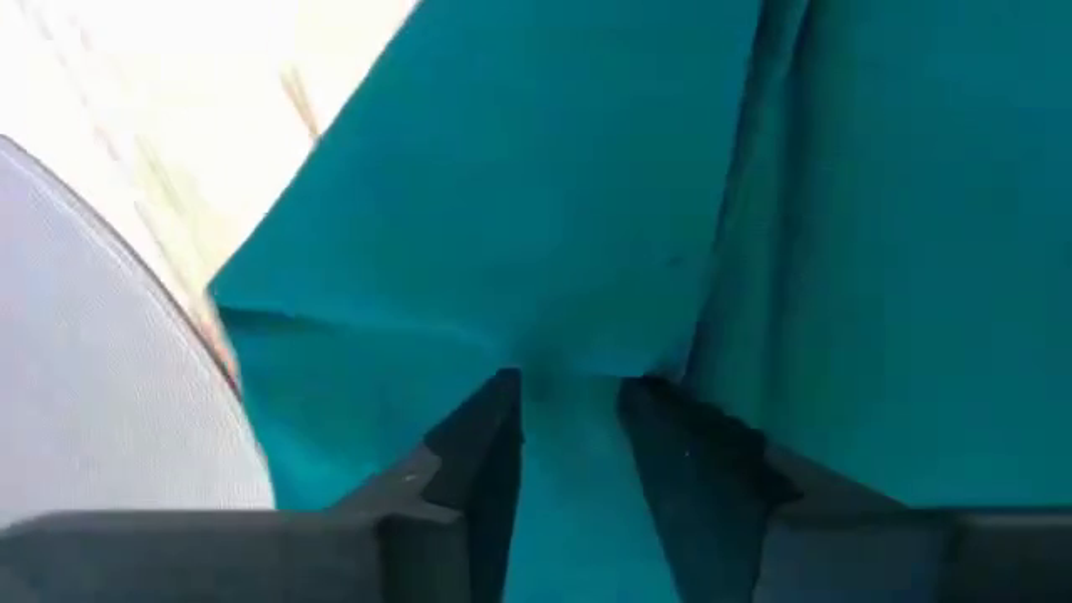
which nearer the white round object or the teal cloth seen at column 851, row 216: The teal cloth
